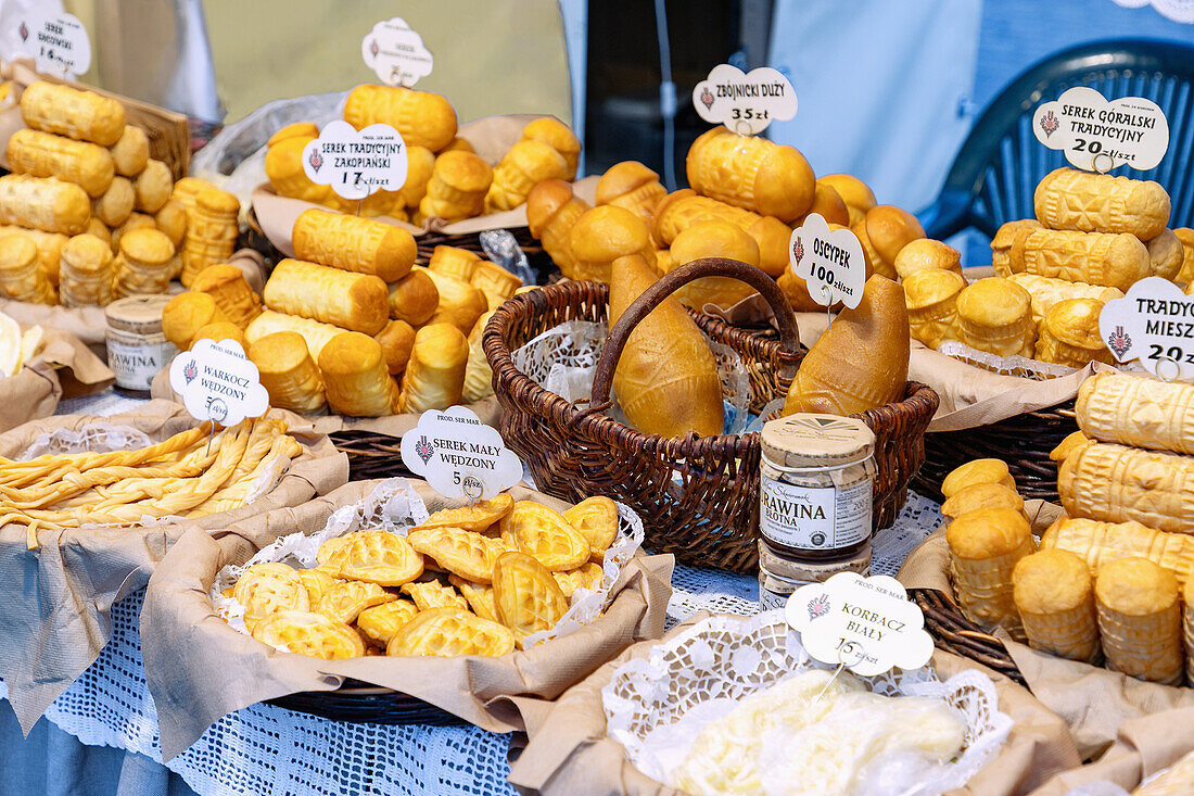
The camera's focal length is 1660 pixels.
[request] Is the oval paper price tag at x=860, y=624 set back farther from the camera than the white lace doily at x=402, y=518?
[reply] Nope.
[request] Which object has the greater depth, the brown kraft paper at x=259, y=670 or the pear-shaped smoked cheese at x=661, y=363?
[reply] The pear-shaped smoked cheese.
[request] depth of point x=328, y=229 relative to the wicker basket at x=687, y=466, how much more
No need to be exact. Don't use digits.
[reply] Thirty-nine centimetres.
